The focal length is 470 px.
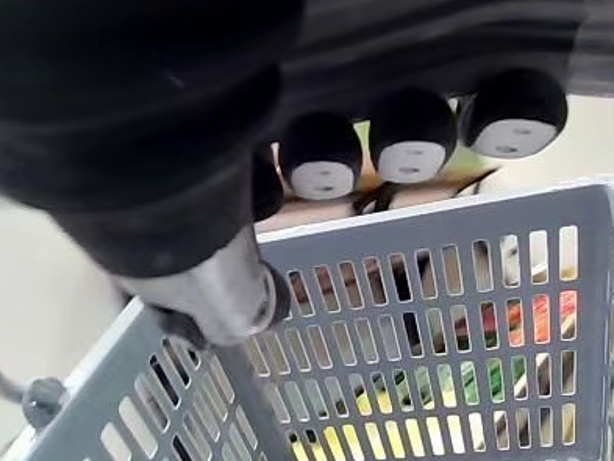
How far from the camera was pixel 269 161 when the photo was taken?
0.407 ft

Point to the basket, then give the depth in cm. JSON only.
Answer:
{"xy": [446, 349], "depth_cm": 31.7}

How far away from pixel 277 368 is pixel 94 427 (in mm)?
137

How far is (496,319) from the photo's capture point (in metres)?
0.293

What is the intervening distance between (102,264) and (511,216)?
0.813 ft

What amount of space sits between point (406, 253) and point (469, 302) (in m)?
0.048

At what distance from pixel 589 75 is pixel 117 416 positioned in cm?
23.2

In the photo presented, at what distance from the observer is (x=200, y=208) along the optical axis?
0.071 meters

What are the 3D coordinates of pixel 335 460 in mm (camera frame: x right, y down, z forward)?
(20, 170, 366)

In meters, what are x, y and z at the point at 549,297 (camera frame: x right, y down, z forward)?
(0.143, 0.039, 0.284)

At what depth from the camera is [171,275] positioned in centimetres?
8.3

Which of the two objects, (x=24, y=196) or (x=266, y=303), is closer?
(x=24, y=196)

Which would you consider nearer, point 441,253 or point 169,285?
point 169,285

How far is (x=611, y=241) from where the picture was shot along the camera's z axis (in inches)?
10.01

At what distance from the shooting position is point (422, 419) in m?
0.336

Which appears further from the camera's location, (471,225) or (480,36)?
(471,225)

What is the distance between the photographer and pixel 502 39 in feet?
0.288

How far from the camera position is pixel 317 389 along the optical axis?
1.108 feet
